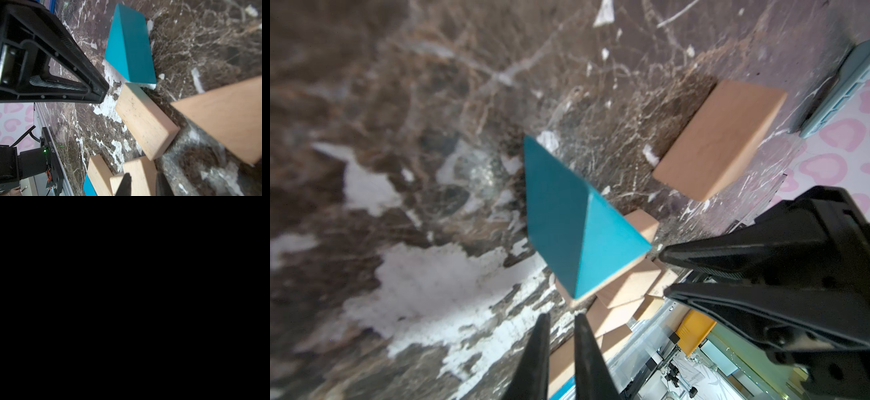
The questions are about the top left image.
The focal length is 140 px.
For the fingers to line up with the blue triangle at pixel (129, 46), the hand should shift 0.010 m to the left.
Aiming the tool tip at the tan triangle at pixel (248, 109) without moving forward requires 0.037 m to the right and 0.063 m up.
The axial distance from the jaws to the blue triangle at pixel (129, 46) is 0.046 m.
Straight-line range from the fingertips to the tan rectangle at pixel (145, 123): 0.037 m.
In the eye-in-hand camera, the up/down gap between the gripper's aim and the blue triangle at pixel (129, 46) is 0.075 m up.
